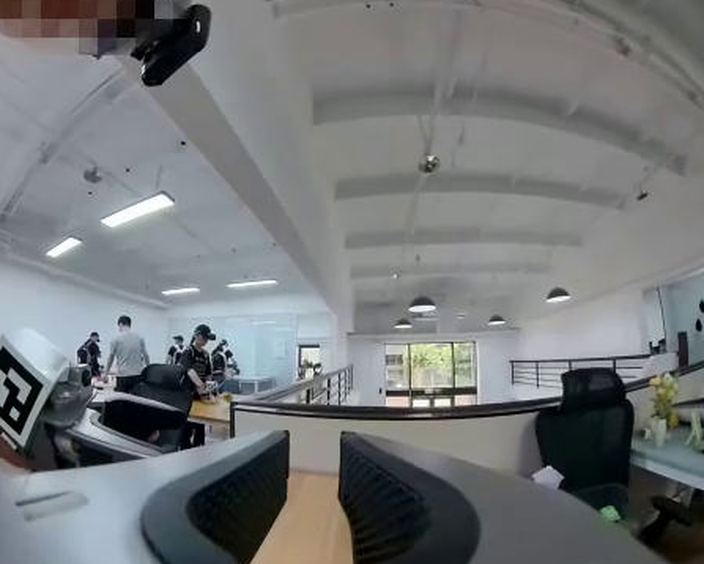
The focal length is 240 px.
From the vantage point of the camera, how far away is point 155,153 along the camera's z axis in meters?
2.320

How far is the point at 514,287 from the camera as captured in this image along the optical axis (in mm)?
6766

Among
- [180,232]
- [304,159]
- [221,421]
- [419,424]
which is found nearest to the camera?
[419,424]

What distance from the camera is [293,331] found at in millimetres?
5651

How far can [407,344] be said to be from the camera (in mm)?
6720

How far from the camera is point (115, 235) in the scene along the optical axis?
3647 millimetres

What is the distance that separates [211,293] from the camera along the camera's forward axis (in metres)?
5.817

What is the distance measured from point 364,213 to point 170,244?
4.305 m

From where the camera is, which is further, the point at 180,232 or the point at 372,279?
the point at 372,279

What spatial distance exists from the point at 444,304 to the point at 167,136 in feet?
23.869

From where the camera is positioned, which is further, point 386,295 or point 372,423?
point 386,295

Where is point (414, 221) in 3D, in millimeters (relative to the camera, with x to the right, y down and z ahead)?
(1238, -1194, 4711)

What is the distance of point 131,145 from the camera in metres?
2.056

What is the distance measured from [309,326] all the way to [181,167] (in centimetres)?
432.9

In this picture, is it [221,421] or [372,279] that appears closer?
[221,421]

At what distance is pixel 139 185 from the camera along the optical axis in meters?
2.707

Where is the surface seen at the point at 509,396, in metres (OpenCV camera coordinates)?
(4.659, 3.067, 5.892)

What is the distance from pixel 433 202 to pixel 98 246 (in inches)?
284.62

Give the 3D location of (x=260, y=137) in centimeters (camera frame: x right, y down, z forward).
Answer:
(-46.5, -80.3, 116.6)

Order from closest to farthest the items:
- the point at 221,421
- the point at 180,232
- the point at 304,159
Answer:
the point at 221,421 < the point at 304,159 < the point at 180,232

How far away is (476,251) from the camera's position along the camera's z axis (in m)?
5.647

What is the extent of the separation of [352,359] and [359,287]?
6.908 ft

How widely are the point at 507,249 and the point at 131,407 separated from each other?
6.777 meters
